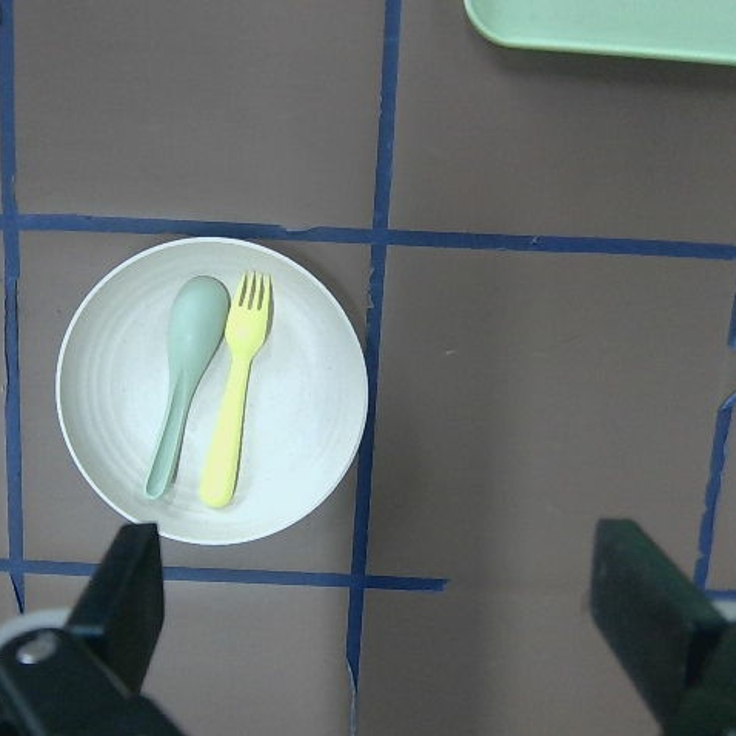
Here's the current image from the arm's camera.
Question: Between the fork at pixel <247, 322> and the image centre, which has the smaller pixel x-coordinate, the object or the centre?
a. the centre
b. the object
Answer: b

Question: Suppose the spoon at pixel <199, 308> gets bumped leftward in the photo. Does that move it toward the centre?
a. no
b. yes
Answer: a

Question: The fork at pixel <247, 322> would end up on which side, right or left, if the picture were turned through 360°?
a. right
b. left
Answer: b

